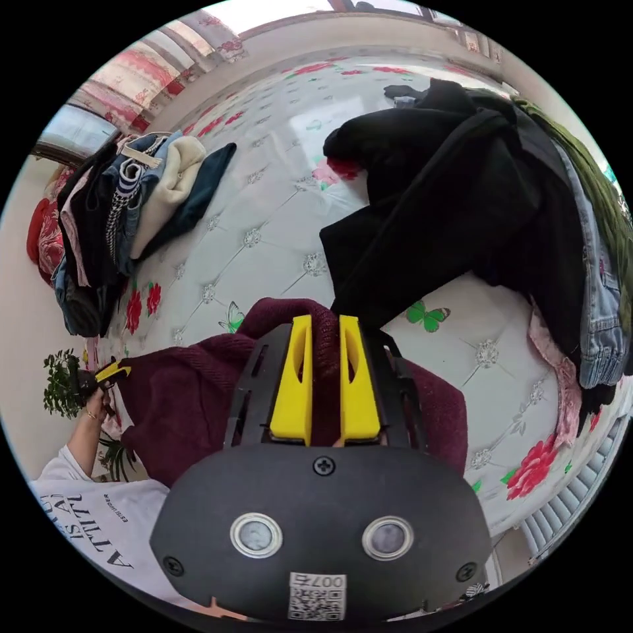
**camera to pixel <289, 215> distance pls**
28.9 centimetres

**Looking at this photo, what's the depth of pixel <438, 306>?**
21.6 centimetres

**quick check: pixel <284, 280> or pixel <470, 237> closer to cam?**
pixel <470, 237>

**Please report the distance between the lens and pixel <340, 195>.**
26.5 centimetres

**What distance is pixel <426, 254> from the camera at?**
17.6 centimetres

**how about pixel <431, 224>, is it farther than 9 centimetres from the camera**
yes

